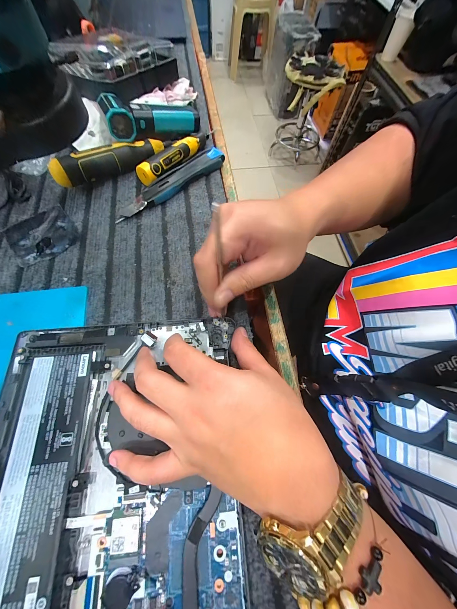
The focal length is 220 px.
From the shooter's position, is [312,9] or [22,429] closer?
[22,429]

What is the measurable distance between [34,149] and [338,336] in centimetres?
36.7

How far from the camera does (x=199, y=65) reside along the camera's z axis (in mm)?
486

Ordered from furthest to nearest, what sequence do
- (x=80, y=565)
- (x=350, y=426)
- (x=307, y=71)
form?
1. (x=307, y=71)
2. (x=350, y=426)
3. (x=80, y=565)

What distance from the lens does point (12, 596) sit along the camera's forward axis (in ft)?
0.487

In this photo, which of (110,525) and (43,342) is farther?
(43,342)

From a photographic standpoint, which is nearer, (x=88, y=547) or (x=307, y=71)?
(x=88, y=547)

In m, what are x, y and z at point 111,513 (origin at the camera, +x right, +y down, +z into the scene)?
(-0.095, 0.171, 0.173)

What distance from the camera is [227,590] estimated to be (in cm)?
16.1

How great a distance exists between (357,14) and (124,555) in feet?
8.167

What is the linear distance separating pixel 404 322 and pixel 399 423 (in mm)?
98

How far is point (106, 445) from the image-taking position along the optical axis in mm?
192

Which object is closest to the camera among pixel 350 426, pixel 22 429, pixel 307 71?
pixel 22 429

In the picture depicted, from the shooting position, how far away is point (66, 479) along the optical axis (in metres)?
0.176

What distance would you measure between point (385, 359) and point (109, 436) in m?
0.289

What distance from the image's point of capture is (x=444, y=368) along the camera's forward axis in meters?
0.177

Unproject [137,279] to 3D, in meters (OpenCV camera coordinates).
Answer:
(-0.114, -0.030, 0.269)

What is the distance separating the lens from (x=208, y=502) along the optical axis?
0.180 m

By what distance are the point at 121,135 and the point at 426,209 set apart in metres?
0.406

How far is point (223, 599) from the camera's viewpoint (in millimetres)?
159

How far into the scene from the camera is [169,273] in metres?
0.274

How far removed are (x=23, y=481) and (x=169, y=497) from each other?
0.120 meters

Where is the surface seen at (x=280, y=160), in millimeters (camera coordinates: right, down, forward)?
(382, -1055, 1608)
